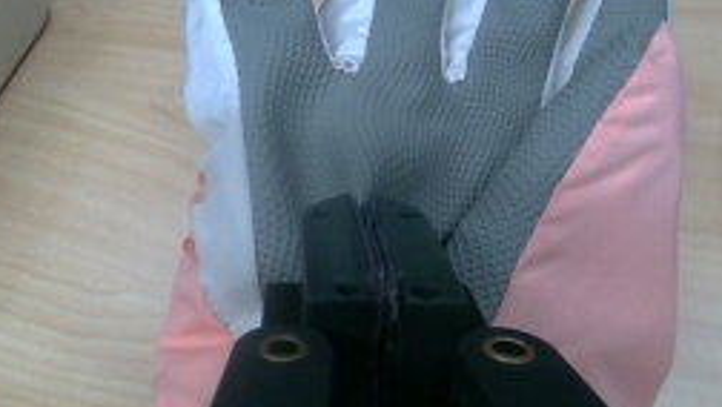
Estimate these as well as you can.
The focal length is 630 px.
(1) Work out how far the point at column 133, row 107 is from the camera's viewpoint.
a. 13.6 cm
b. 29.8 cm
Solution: b
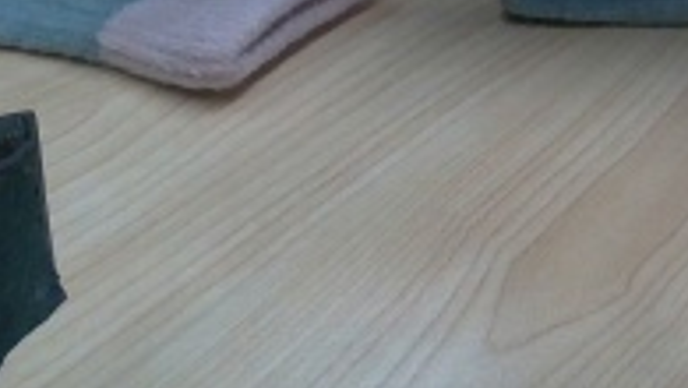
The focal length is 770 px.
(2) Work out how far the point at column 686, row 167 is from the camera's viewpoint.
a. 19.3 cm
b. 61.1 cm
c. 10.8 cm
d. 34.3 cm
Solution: a
